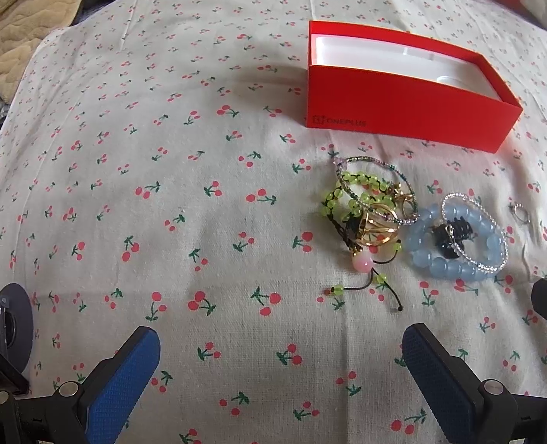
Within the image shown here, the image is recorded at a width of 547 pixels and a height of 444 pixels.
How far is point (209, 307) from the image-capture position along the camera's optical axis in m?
0.145

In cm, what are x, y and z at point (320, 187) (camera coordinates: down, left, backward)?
(-2.3, -3.1, -18.3)

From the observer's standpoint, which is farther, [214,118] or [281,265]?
[214,118]

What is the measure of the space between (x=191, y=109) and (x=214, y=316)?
0.173m

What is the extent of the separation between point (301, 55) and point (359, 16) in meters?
0.161

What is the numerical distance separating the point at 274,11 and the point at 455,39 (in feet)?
0.912

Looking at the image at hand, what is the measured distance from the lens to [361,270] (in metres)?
0.152

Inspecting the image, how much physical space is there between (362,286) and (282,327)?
49 mm

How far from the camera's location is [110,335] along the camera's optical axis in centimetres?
14.0

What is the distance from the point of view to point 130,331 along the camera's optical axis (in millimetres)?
141

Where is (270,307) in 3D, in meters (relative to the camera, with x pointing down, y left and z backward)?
(0.044, 0.001, -0.142)

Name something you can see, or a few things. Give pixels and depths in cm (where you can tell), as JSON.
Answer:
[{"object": "clear beaded bracelet", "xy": [479, 211]}, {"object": "small black hair clip", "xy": [461, 227], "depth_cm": 15.5}, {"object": "thin beaded bangle", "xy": [363, 165]}, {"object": "cherry-print cloth", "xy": [166, 211], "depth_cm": 18.0}, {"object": "pale blue bead bracelet", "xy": [448, 266]}, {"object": "small silver ring", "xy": [519, 211]}]

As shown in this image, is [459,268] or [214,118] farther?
[214,118]

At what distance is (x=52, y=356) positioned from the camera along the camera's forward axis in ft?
0.435

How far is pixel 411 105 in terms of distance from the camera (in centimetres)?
17.8

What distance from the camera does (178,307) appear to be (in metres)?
0.146

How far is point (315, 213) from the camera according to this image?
174mm

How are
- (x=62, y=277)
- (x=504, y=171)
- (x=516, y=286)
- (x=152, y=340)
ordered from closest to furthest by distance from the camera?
1. (x=152, y=340)
2. (x=516, y=286)
3. (x=62, y=277)
4. (x=504, y=171)
